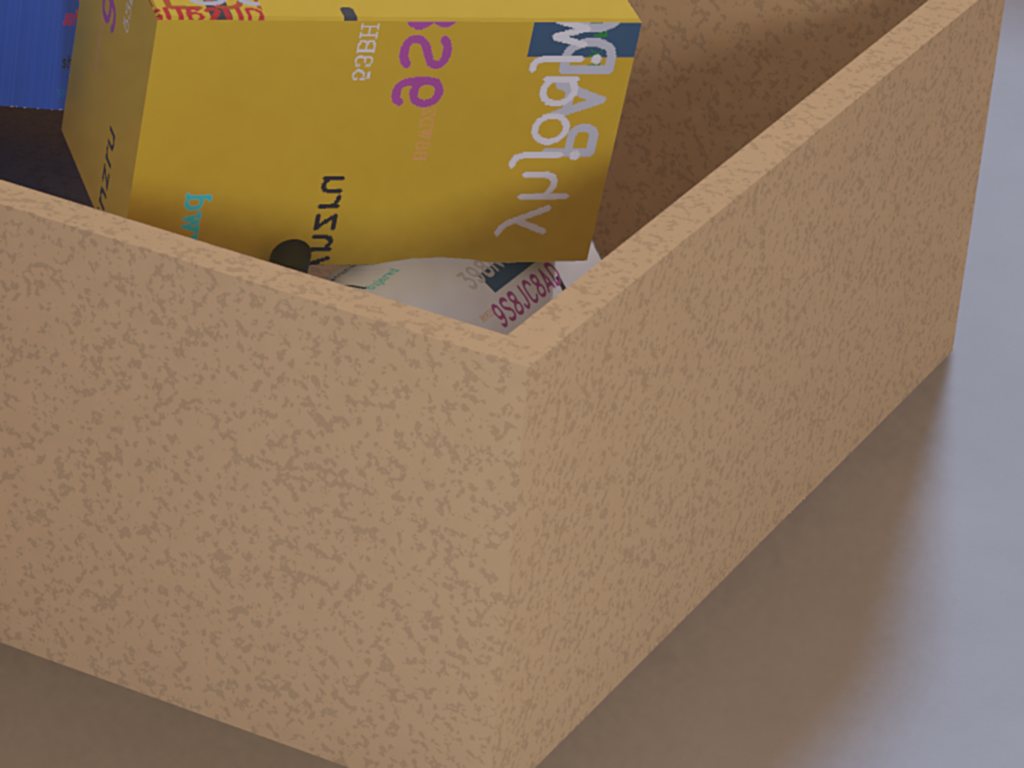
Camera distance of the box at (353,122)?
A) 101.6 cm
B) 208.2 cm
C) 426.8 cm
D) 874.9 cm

A) 101.6 cm

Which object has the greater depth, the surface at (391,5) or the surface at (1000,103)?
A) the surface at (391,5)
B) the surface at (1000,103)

B) the surface at (1000,103)

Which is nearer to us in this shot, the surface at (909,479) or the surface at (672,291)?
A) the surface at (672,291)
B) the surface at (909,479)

A) the surface at (672,291)

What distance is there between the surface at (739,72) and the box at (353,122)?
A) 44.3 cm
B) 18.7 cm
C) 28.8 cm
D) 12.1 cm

B) 18.7 cm

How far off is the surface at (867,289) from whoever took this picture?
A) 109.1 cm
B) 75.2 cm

A) 109.1 cm

